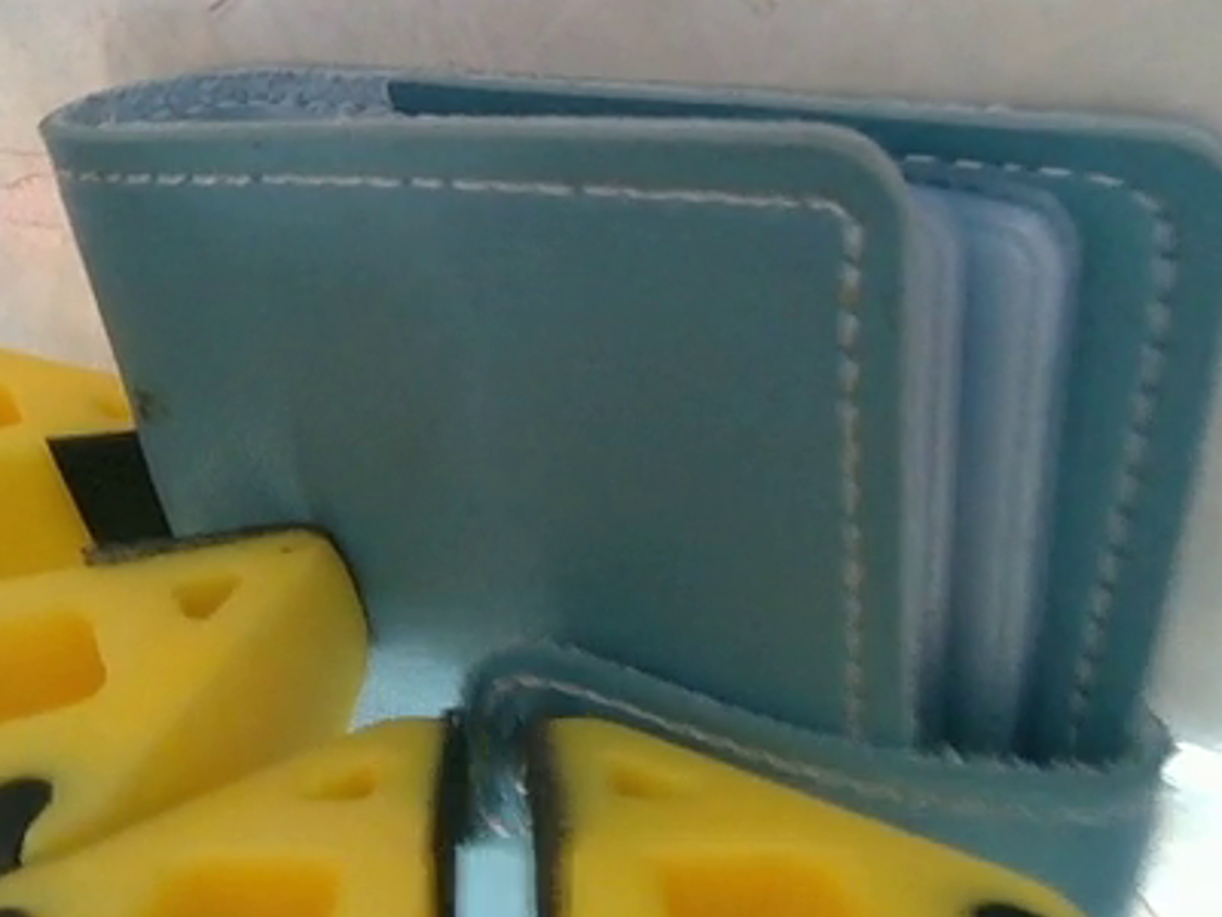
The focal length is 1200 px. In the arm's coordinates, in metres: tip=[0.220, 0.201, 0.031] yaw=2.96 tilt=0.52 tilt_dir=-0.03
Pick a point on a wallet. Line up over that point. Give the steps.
Wallet: pixel (756, 429)
Going straight down, the gripper lands at: (519, 743)
Error right in the picture ≈ 0.014 m
Error up in the picture ≈ 0.033 m
Picture right, in the arm's axes = (cos(yaw), sin(yaw)) = (cos(2.96), sin(2.96)) = (-0.984, 0.181)
Picture up, in the arm's axes = (-sin(yaw), cos(yaw)) = (-0.181, -0.984)
Move = error right × picture right + error up × picture up = 0.014 × (-0.984, 0.181) + 0.033 × (-0.181, -0.984) = (-0.020, -0.030) m
Target = tip + move = (0.220, 0.201) + (-0.020, -0.030) = (0.200, 0.171) m
Length of the move = √((-0.020)² + (-0.030)²) = 0.036 m
Lined up to begin with (within 0.02 m)? 0.036 ≥ 0.02, so no
